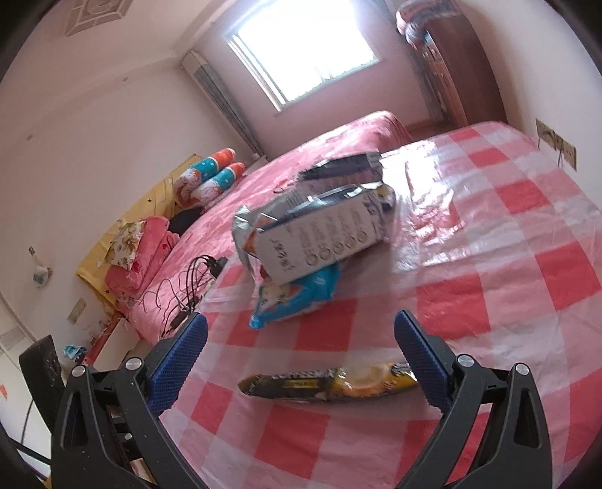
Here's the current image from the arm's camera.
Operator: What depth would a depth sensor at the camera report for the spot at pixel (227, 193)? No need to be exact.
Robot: About 206 cm.
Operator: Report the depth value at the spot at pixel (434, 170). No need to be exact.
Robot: About 29 cm.
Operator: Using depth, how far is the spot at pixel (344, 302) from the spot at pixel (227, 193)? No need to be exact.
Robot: About 207 cm.
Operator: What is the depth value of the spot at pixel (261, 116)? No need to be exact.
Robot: About 263 cm.
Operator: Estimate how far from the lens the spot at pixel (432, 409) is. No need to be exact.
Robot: About 10 cm.
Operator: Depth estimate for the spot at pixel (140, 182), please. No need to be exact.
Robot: About 190 cm.
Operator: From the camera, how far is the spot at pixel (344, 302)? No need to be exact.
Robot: About 22 cm.
